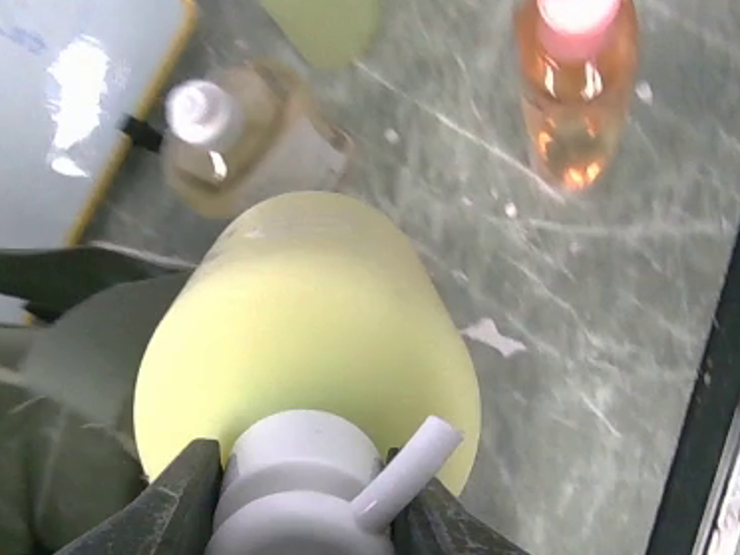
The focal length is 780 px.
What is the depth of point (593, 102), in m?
0.343
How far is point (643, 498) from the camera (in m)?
0.483
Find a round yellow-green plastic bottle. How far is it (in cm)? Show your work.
Pixel: (311, 307)
Edge pixels: (156, 330), (464, 346)
Size in the image = √((464 - 156)² + (346 - 330)²) = 308 px
Real size ≈ 6.4 cm
Depth = focal length × real size / size in the image = 780 × 6.4 / 308 = 16.2 cm
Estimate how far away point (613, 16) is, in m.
0.298
